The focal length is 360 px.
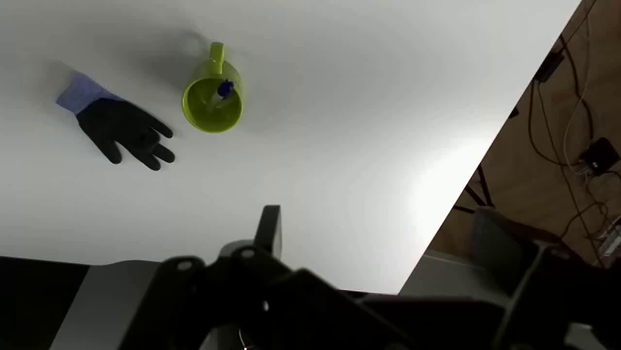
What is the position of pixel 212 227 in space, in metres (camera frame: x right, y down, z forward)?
(-0.211, 0.106, 0.750)

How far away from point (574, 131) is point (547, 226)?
616 millimetres

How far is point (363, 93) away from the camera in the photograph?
2.095 feet

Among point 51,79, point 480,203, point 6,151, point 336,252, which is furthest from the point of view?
point 480,203

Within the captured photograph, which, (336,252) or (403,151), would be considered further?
(336,252)

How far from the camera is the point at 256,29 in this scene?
1.817 feet

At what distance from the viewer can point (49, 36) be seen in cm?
51.4

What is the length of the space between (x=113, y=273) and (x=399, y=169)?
1.044 metres

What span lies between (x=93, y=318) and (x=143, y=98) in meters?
0.890

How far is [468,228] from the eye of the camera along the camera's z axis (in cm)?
197.5

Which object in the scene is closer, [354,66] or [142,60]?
[142,60]

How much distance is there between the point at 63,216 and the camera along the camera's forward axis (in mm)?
682

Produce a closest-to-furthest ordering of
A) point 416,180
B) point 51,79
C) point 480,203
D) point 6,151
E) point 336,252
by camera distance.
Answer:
point 51,79 → point 6,151 → point 416,180 → point 336,252 → point 480,203

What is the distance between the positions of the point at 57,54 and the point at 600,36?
6.207 ft

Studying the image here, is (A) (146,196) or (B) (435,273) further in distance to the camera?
(B) (435,273)

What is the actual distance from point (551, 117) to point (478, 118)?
124.4cm

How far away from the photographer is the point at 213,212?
72.9cm

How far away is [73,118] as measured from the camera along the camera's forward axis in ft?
1.912

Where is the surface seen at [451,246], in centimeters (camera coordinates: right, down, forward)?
(79.6, 39.9, 203.6)

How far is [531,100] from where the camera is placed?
1590 mm

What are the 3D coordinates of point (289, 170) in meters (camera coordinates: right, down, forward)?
(-0.046, -0.012, 0.704)

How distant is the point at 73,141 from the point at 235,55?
12.41 inches

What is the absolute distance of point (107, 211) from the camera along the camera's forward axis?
2.263 feet
